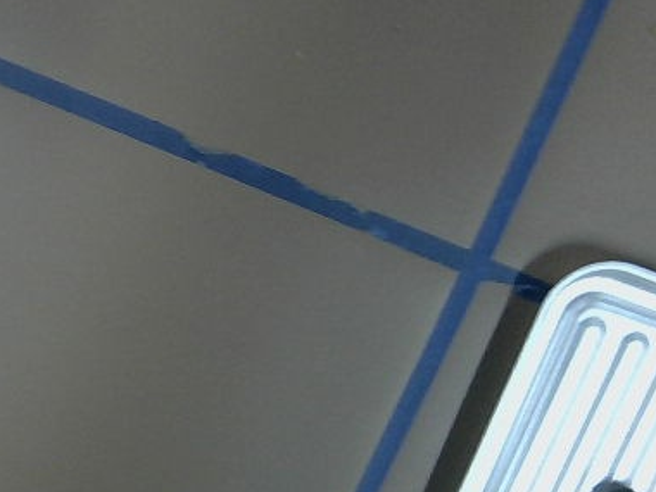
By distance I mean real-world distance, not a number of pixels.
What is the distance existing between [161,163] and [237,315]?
0.071 metres

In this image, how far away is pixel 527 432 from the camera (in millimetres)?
357

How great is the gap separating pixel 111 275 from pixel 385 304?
117 millimetres

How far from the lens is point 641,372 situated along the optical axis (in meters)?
0.357

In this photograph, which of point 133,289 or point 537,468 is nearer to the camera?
point 133,289

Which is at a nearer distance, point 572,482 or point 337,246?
point 337,246

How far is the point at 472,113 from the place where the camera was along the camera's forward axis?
1.104ft

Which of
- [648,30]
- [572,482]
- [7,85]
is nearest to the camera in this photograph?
[7,85]

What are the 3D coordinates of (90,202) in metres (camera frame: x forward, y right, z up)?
(0.327, -0.098, 0.018)

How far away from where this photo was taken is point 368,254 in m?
0.341

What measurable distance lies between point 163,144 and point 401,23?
10.7cm

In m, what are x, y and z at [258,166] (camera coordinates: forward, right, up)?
(0.332, -0.029, 0.033)

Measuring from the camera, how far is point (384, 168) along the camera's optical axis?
13.25 inches

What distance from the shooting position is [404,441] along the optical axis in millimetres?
354

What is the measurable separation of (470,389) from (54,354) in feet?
0.593

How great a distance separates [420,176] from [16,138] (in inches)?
6.56

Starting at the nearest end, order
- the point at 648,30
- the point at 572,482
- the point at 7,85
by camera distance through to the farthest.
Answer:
the point at 7,85
the point at 648,30
the point at 572,482

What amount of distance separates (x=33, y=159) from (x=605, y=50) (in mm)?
235

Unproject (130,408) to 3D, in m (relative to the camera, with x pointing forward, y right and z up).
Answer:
(0.342, -0.086, -0.071)

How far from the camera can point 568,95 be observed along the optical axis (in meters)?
0.339

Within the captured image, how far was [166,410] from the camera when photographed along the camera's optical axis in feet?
1.126

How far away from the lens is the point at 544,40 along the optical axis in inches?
13.19
